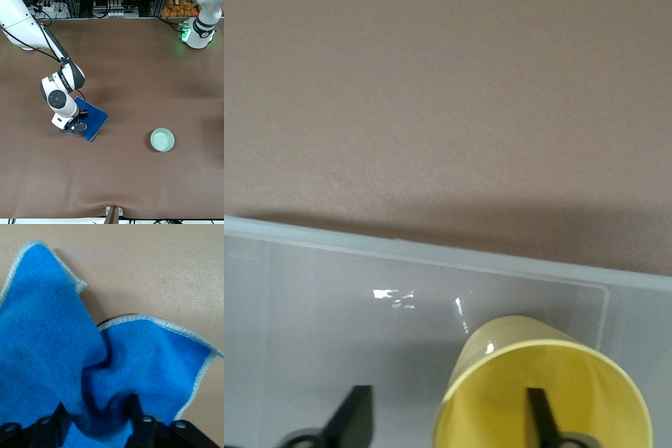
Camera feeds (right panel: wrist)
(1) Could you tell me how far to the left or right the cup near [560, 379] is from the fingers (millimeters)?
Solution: 53 millimeters right
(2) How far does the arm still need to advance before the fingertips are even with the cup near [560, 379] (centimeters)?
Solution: 4.9 centimeters
